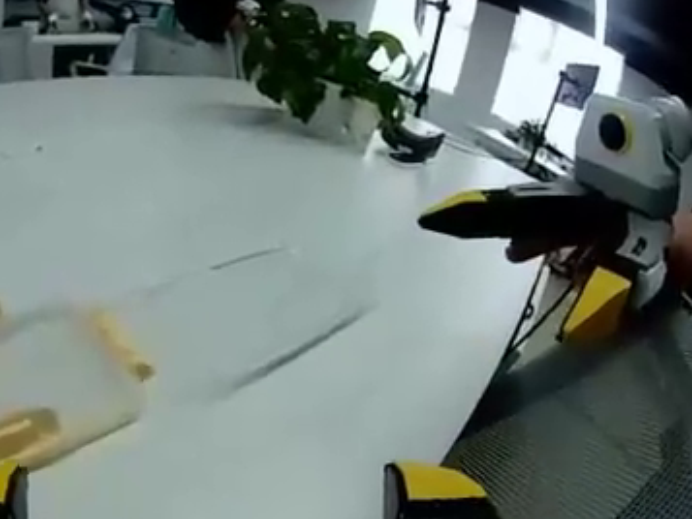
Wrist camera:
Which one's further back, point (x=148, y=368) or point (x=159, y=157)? Point (x=159, y=157)
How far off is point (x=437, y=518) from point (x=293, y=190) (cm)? 51 cm
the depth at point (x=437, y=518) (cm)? 8 cm
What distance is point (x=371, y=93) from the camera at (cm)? 83 cm
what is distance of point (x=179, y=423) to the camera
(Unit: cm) 21 cm
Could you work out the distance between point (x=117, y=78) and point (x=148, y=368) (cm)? 112 cm
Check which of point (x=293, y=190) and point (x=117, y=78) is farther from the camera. Point (x=117, y=78)
